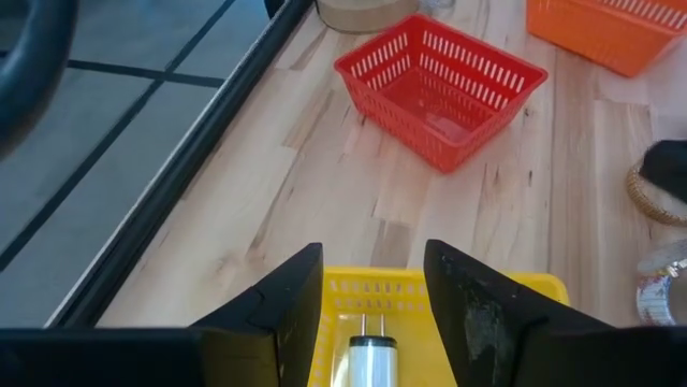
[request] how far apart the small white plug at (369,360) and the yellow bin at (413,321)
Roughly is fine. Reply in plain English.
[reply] approx 5 centimetres
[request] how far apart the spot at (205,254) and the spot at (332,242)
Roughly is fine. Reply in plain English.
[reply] approx 11 centimetres
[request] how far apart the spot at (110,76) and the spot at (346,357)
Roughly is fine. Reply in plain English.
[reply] approx 256 centimetres
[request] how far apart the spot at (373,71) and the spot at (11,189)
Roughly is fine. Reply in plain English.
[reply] approx 213 centimetres
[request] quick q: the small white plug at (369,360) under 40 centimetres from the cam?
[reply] yes
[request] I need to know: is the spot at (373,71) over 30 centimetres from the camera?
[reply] yes
